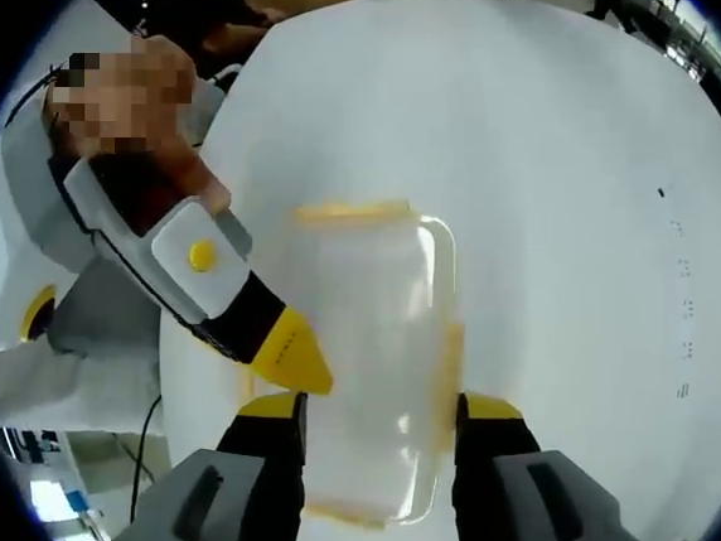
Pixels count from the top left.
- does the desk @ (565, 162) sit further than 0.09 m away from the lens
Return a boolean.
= True
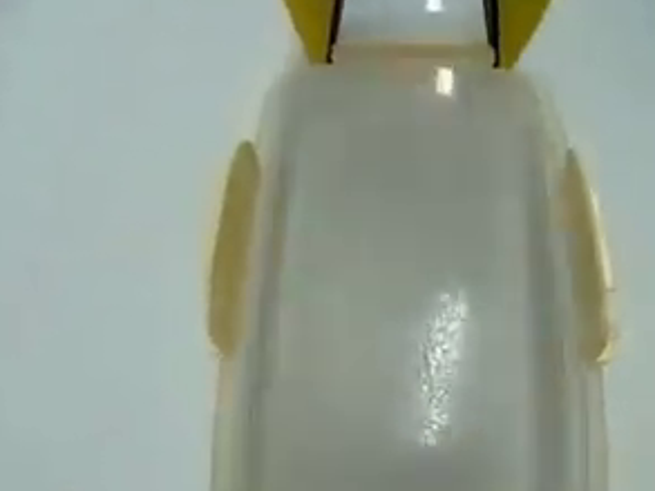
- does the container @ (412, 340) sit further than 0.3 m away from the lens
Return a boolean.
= False
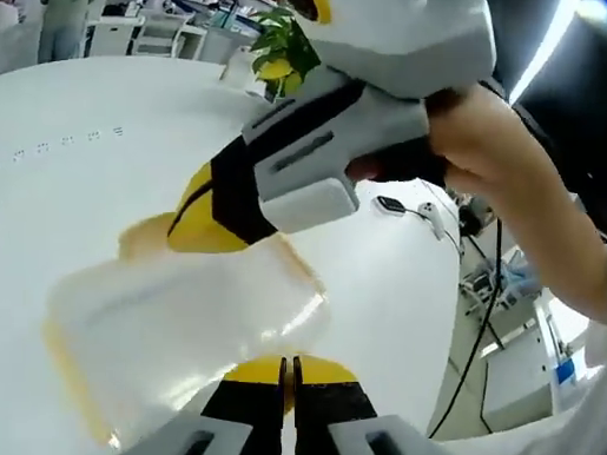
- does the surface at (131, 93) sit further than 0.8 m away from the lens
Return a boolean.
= False
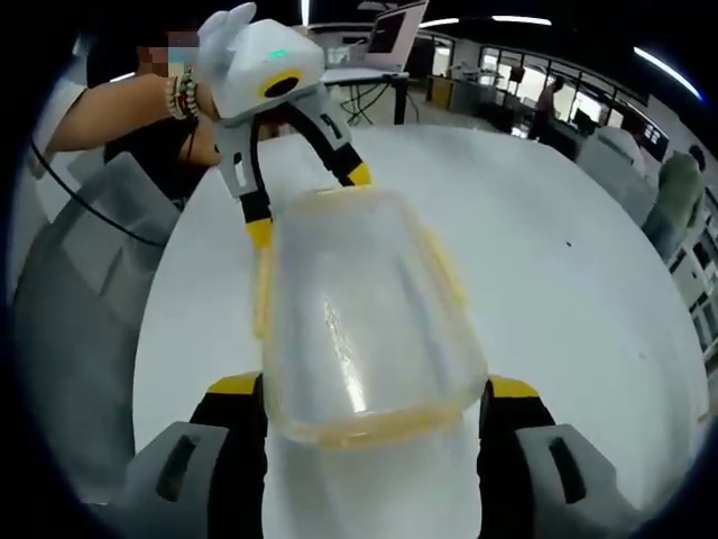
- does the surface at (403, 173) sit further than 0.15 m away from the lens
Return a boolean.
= True
